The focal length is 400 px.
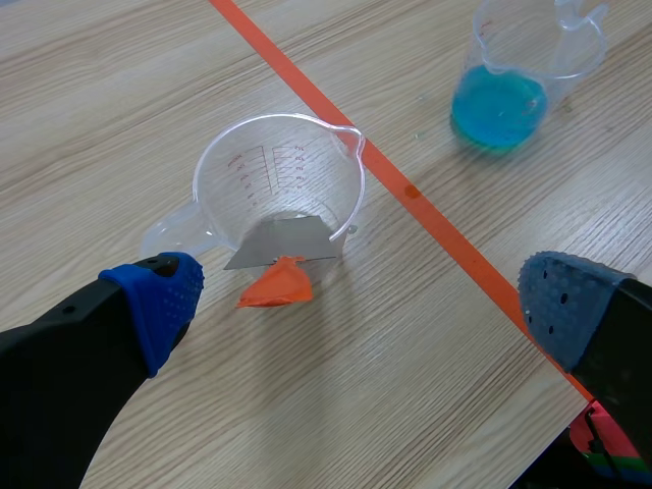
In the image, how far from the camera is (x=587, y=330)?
0.084 meters

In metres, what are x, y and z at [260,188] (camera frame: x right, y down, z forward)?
(-0.048, -0.044, 0.280)

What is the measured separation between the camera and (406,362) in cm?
26.3

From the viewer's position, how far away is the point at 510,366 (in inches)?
10.41

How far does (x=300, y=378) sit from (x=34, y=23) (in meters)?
0.428

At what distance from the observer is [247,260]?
205 mm

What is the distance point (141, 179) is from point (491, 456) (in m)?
0.317

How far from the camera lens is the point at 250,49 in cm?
38.5

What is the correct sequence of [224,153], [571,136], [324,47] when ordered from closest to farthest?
[224,153] → [571,136] → [324,47]

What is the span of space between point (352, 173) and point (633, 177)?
0.268m

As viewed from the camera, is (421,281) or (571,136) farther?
(571,136)

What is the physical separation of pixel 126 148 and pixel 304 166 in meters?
0.166

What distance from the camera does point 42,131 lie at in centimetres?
33.4

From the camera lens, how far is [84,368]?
0.074m

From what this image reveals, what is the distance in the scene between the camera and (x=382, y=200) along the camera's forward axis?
12.46 inches

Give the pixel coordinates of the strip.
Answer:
[287,246]

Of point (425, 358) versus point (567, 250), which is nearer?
point (425, 358)

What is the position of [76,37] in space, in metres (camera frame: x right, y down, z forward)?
(-0.244, -0.209, 0.384)
